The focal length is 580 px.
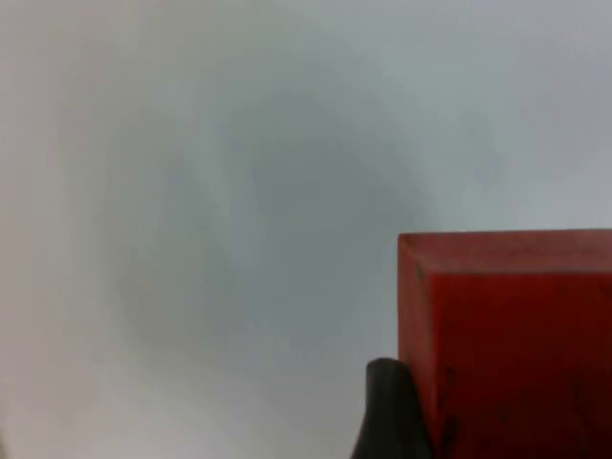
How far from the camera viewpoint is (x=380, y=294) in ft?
0.782

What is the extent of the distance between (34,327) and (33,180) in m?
0.061

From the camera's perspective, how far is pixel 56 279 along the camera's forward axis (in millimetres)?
243

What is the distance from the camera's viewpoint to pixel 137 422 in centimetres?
23.6

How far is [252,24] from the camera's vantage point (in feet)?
0.820

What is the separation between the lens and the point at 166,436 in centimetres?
23.5

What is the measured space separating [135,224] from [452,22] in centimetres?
15.8

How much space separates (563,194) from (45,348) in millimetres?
221

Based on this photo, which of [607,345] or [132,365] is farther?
[132,365]

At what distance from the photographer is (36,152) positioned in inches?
9.75

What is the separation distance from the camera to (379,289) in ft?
0.783

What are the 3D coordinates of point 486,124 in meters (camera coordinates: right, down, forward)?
(0.076, -0.051, 0.245)

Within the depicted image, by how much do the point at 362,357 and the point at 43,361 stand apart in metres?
0.130

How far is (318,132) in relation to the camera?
0.807ft

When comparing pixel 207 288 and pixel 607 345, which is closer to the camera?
pixel 607 345

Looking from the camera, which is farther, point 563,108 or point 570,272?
point 563,108

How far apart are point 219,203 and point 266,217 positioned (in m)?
0.021

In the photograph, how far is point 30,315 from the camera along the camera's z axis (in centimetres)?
24.2

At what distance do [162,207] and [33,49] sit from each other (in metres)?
0.088

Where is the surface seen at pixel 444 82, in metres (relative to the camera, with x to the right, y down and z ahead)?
(0.059, -0.069, 0.246)

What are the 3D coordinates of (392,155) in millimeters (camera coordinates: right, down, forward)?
(37, -38, 244)
